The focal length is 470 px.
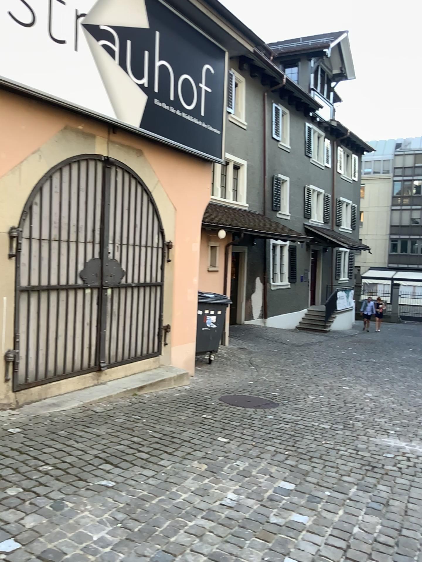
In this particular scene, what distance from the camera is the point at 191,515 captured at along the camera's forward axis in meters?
2.69

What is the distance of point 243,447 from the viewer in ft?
12.9

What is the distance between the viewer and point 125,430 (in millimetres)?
4062

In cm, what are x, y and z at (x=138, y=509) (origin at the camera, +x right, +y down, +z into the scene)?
(-42, 136, 271)

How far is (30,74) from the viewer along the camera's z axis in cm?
425

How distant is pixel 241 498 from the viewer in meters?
2.97

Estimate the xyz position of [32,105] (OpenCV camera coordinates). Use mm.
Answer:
(-1718, -1645, 4535)

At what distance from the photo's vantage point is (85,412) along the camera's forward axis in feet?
14.6

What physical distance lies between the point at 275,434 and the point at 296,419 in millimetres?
619

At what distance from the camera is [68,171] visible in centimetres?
498

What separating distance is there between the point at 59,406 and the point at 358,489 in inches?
112

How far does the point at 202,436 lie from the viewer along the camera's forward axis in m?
4.10

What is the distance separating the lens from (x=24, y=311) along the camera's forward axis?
4641mm

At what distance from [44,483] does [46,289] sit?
232 cm

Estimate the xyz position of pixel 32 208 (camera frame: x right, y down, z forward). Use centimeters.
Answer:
(-176, -66, 464)

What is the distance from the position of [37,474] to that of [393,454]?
288 centimetres
